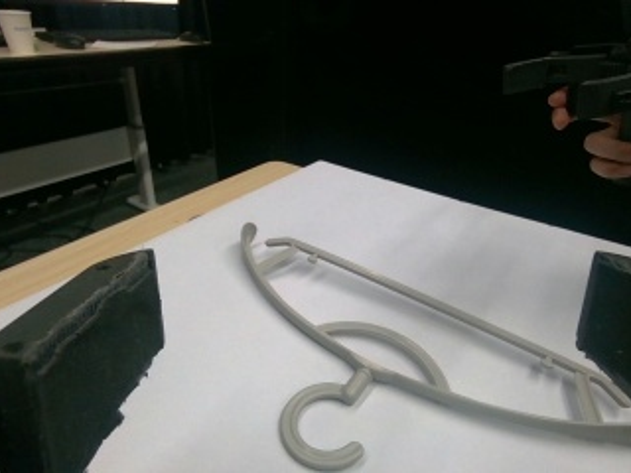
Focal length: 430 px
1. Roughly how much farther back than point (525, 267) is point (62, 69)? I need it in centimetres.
about 57.0 centimeters
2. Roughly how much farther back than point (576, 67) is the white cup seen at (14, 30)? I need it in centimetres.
about 77.4 centimeters
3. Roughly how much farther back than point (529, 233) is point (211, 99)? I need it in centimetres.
about 110.2 centimeters
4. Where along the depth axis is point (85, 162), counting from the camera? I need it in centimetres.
about 174.3 centimeters
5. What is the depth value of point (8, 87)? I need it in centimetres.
about 163.6 centimeters
